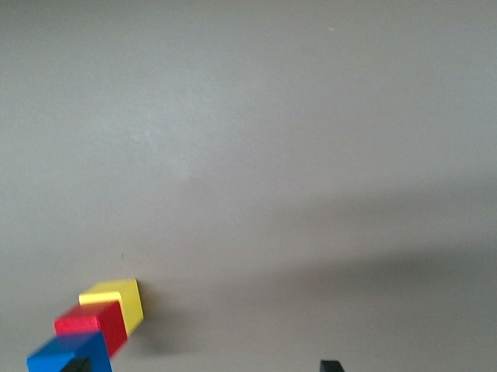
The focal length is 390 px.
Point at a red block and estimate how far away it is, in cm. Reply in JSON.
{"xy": [98, 317], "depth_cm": 36.6}
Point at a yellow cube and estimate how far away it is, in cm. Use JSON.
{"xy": [123, 290], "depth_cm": 42.5}
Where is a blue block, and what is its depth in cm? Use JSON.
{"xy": [47, 362], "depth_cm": 32.3}
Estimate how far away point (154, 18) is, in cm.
39.6
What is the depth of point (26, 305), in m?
0.484
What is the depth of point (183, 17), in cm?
39.3
